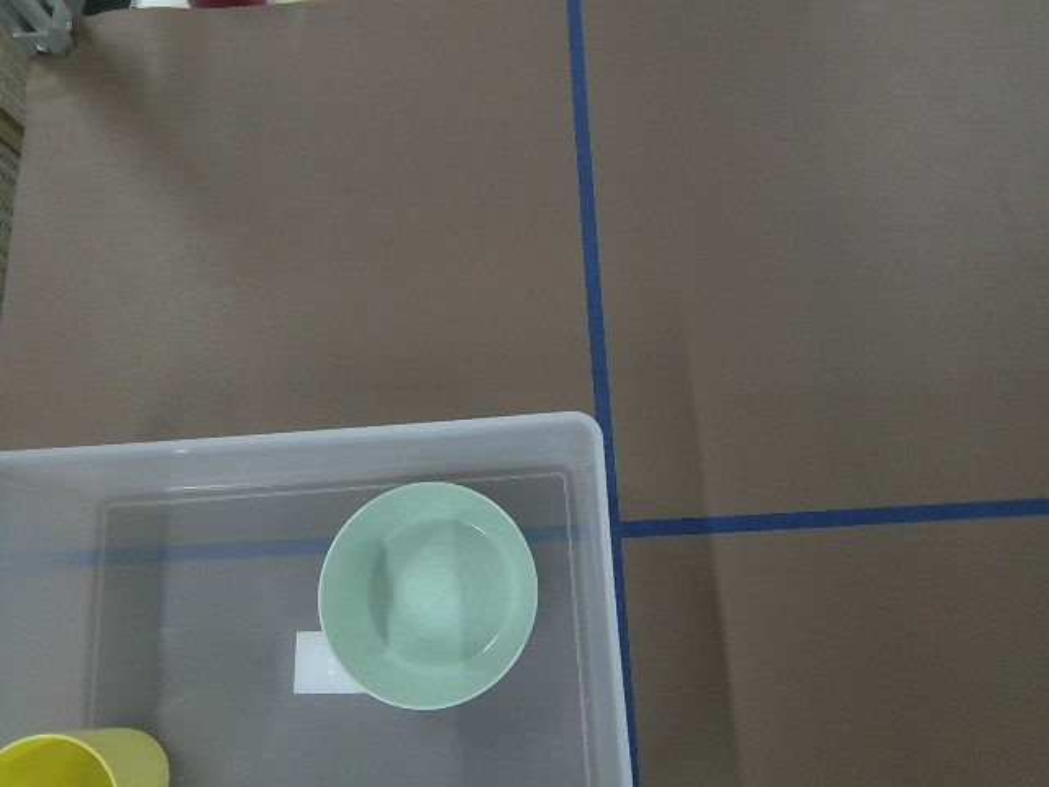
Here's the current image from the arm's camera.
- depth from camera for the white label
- ~44.8cm
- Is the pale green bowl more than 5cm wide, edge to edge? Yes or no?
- Yes
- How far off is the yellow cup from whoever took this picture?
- ~40.8cm
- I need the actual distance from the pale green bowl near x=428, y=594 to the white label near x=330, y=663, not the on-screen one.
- ~6.9cm
